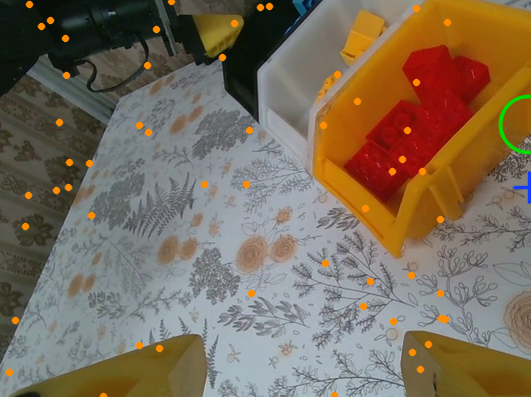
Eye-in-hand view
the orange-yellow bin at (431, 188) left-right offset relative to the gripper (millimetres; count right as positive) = 84
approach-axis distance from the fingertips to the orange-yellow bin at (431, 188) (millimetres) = 144
